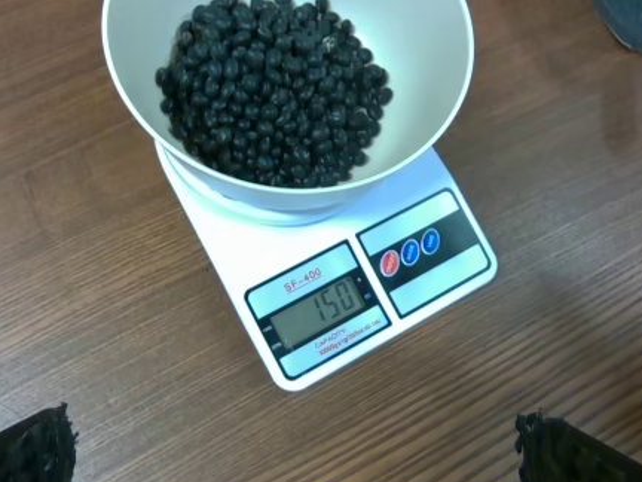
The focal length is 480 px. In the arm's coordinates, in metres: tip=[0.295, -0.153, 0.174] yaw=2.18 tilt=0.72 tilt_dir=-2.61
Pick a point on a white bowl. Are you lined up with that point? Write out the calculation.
White bowl: pixel (415, 33)
Going straight down, the gripper lands at: (283, 410)
Offset right in the image ~ 0.066 m
Offset up in the image ~ 0.201 m
Image right, in the arm's axes = (cos(yaw), sin(yaw)) = (cos(2.18), sin(2.18)) = (-0.572, 0.820)
Image up, in the arm's axes = (-sin(yaw), cos(yaw)) = (-0.820, -0.572)
Move = offset right * image right + offset up * image up = 0.066 * (-0.572, 0.820) + 0.201 * (-0.820, -0.572) = (-0.203, -0.061) m
Goal = tip + move = (0.295, -0.153) + (-0.203, -0.061) = (0.092, -0.214) m
Length of the move = sqrt((-0.203)**2 + (-0.061)**2) = 0.212 m
Lined up (within 0.02 m)? 0.212 >= 0.02, so no
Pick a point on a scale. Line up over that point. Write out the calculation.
Scale: pixel (339, 274)
Going straight down, the gripper lands at: (283, 410)
Offset right in the image ~ 0.030 m
Offset up in the image ~ 0.076 m
Image right, in the arm's axes = (cos(yaw), sin(yaw)) = (cos(2.18), sin(2.18)) = (-0.572, 0.820)
Image up, in the arm's axes = (-sin(yaw), cos(yaw)) = (-0.820, -0.572)
Move = offset right * image right + offset up * image up = 0.030 * (-0.572, 0.820) + 0.076 * (-0.820, -0.572) = (-0.079, -0.019) m
Goal = tip + move = (0.295, -0.153) + (-0.079, -0.019) = (0.216, -0.172) m
Length of the move = sqrt((-0.079)**2 + (-0.019)**2) = 0.081 m
Already lined up (within 0.02 m)? 0.081 >= 0.02, so no
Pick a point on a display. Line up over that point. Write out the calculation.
Display: pixel (335, 302)
Going straight down, the gripper lands at: (283, 410)
Offset right in the image ~ 0.027 m
Offset up in the image ~ 0.059 m
Image right, in the arm's axes = (cos(yaw), sin(yaw)) = (cos(2.18), sin(2.18)) = (-0.572, 0.820)
Image up, in the arm's axes = (-sin(yaw), cos(yaw)) = (-0.820, -0.572)
Move = offset right * image right + offset up * image up = 0.027 * (-0.572, 0.820) + 0.059 * (-0.820, -0.572) = (-0.064, -0.012) m
Goal = tip + move = (0.295, -0.153) + (-0.064, -0.012) = (0.231, -0.165) m
Length of the move = sqrt((-0.064)**2 + (-0.012)**2) = 0.065 m
Already lined up (within 0.02 m)? 0.065 >= 0.02, so no
